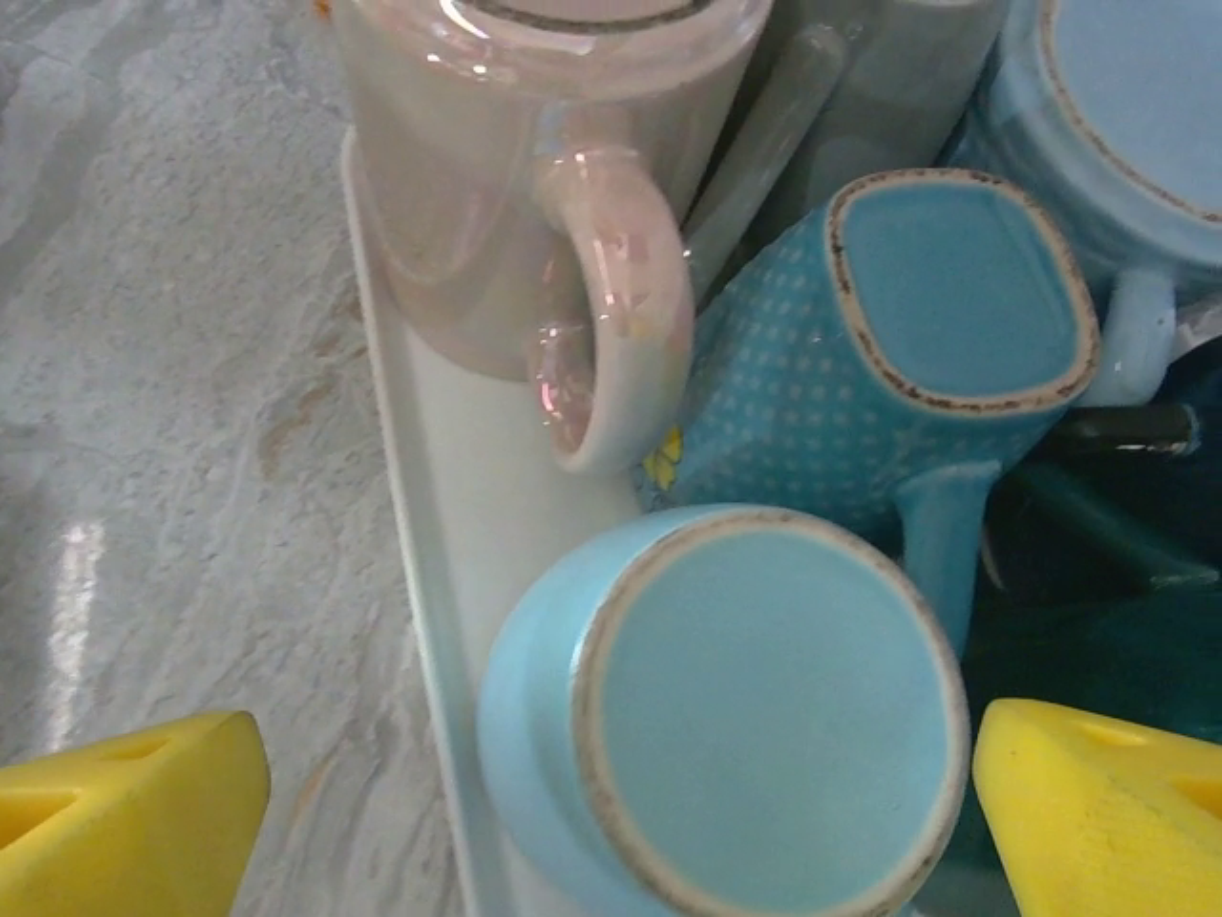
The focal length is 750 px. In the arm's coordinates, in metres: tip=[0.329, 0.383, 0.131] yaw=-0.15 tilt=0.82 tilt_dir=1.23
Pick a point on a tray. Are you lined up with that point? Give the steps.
Tray: pixel (489, 514)
Where the gripper would land, going straight down: (616, 741)
Error right in the image ~ -0.015 m
Error up in the image ~ 0.060 m
Image right, in the arm's axes = (cos(yaw), sin(yaw)) = (cos(-0.15), sin(-0.15)) = (0.989, -0.149)
Image up, in the arm's axes = (-sin(yaw), cos(yaw)) = (0.149, 0.989)
Move = error right * image right + error up * image up = -0.015 * (0.989, -0.149) + 0.060 * (0.149, 0.989) = (-0.006, 0.062) m
New position = tip + move = (0.329, 0.383) + (-0.006, 0.062) = (0.323, 0.445) m
Distance to move = sqrt((-0.006)**2 + 0.062**2) = 0.062 m
Lined up (within 0.02 m)? 0.062 >= 0.02, so no
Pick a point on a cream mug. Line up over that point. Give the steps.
Cream mug: pixel (537, 134)
Where the gripper would land, going straight down: (616, 741)
Error right in the image ~ -0.012 m
Error up in the image ~ 0.098 m
Image right, in the arm's axes = (cos(yaw), sin(yaw)) = (cos(-0.15), sin(-0.15)) = (0.989, -0.149)
Image up, in the arm's axes = (-sin(yaw), cos(yaw)) = (0.149, 0.989)
Move = error right * image right + error up * image up = -0.012 * (0.989, -0.149) + 0.098 * (0.149, 0.989) = (0.003, 0.099) m
New position = tip + move = (0.329, 0.383) + (0.003, 0.099) = (0.332, 0.482) m
Distance to move = sqrt(0.003**2 + 0.099**2) = 0.099 m
Lined up already (within 0.02 m)? 0.099 >= 0.02, so no
